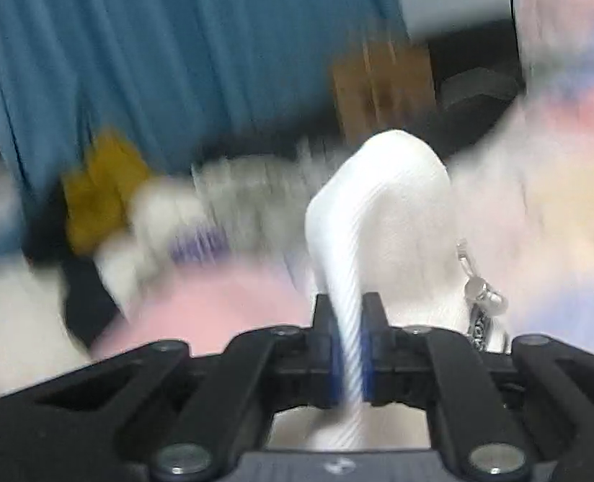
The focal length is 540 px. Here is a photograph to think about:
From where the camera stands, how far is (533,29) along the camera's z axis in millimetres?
901

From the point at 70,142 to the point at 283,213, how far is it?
67.3 centimetres

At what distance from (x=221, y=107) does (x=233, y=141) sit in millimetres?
335

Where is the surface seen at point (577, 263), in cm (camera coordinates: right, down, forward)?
(23.2, 2.3, 40.5)

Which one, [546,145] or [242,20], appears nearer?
[546,145]

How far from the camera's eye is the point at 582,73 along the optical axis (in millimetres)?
726

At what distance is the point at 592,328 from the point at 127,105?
1366 mm

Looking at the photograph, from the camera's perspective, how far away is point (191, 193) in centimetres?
104.6

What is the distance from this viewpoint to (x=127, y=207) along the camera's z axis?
1.059 meters

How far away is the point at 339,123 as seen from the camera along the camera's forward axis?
5.318 ft

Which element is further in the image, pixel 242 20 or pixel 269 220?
pixel 242 20

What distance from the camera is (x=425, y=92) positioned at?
4.854 feet

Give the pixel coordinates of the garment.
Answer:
[391,199]

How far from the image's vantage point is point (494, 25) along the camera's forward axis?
55.68 inches

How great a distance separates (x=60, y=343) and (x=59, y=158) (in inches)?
24.17

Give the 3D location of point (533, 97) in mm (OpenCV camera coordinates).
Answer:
(396, -237, 817)

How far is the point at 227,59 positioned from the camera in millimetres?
1520
